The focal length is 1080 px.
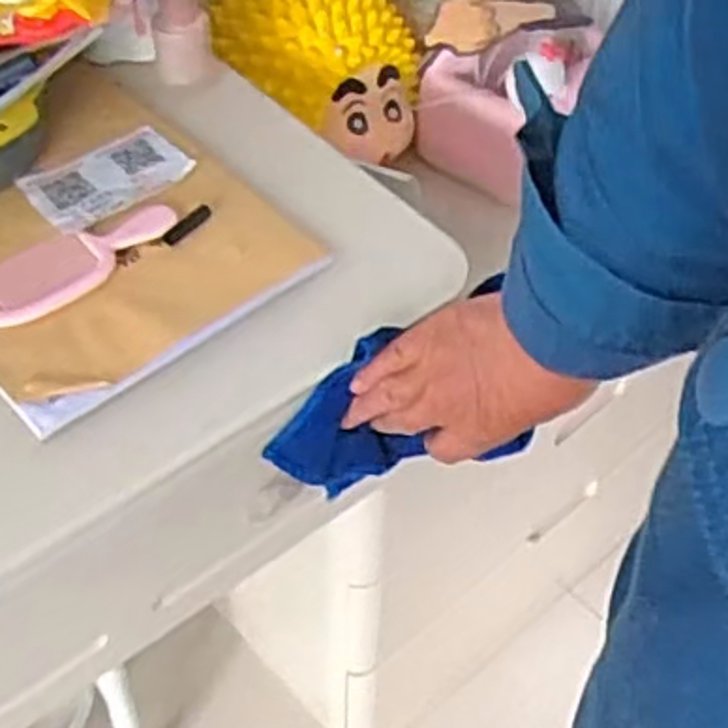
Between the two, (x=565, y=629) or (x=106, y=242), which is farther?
(x=565, y=629)

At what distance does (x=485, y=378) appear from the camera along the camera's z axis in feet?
1.871

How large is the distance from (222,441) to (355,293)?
12.5 cm

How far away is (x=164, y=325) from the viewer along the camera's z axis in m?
0.614

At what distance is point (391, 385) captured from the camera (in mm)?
603

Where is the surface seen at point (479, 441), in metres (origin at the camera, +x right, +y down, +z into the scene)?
(0.062, 0.042, 0.586)

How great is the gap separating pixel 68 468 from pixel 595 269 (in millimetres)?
290

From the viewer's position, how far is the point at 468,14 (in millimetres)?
918

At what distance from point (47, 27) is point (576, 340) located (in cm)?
35.7

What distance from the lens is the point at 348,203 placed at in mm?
684

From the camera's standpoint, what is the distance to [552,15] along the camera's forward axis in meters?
0.899

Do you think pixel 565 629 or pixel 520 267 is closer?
pixel 520 267

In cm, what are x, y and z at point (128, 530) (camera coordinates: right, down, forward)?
(-12.8, 9.0, 57.9)

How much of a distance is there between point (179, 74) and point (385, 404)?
294mm

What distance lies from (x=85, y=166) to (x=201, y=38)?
0.120 metres

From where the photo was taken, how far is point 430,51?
35.53 inches

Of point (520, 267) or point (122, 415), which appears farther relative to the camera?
point (122, 415)

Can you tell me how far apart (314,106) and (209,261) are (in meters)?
0.269

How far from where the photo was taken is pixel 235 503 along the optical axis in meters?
0.627

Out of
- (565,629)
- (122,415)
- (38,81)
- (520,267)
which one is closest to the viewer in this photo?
(520,267)

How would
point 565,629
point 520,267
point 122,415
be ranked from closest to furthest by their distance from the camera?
point 520,267, point 122,415, point 565,629

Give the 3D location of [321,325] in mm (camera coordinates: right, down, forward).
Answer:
(-25, -22, 631)

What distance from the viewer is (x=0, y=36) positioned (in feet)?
1.990
